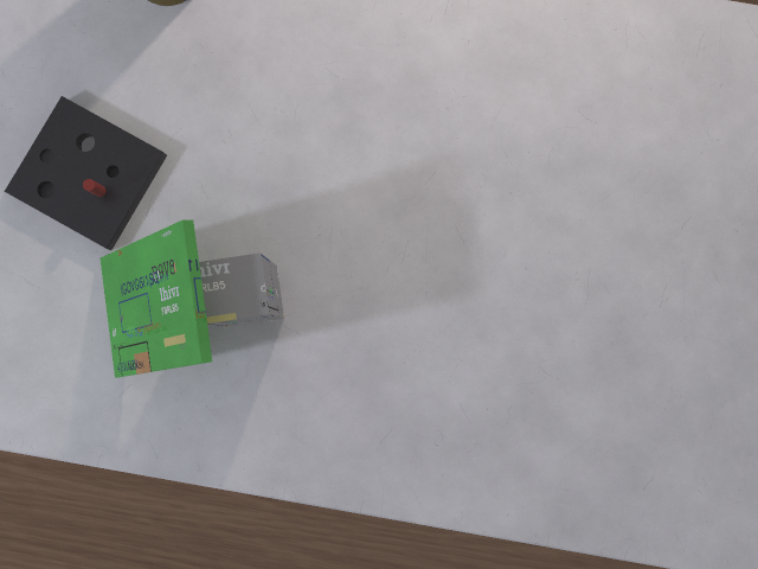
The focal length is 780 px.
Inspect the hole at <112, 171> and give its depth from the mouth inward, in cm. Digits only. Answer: 1.1
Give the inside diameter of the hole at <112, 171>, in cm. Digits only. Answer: 1.1
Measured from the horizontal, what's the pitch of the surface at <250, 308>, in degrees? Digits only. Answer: 0
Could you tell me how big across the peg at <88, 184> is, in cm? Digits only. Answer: 1.0
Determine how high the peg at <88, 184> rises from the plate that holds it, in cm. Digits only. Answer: 2.7
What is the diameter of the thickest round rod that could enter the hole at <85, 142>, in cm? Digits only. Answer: 1.7
